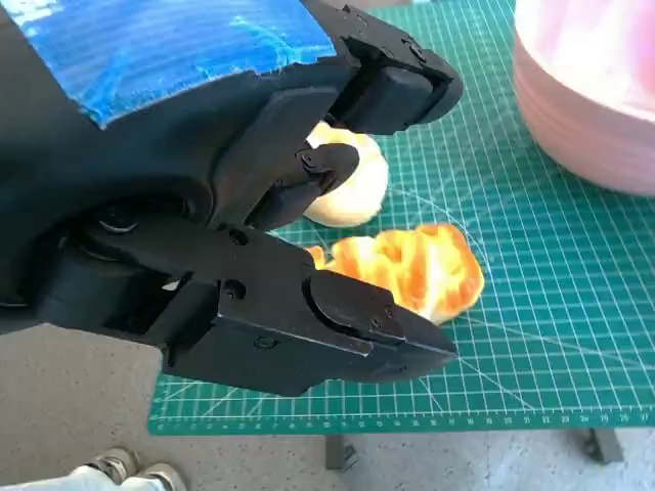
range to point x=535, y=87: 224 millimeters
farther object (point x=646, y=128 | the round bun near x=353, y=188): The round bun near x=353, y=188
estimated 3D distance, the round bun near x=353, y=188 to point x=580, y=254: 151 millimeters
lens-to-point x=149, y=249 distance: 64 millimeters
